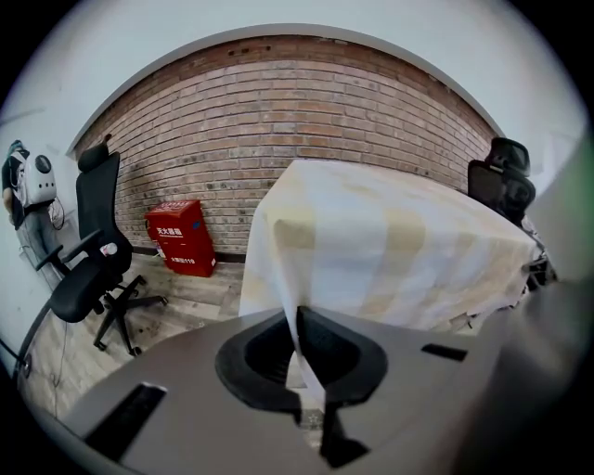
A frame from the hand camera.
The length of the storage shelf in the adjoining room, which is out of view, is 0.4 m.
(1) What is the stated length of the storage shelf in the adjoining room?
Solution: 0.4 m
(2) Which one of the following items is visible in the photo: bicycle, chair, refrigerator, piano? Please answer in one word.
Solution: Chair
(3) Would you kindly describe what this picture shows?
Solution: The picture shows a wide-angle view of a room with a brick wall, a table draped in a checked cloth, office chairs and a red box, with part of a gripper in the foreground.
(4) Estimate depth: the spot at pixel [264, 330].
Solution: That's 7.1 cm.
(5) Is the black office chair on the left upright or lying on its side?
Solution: It is upright.
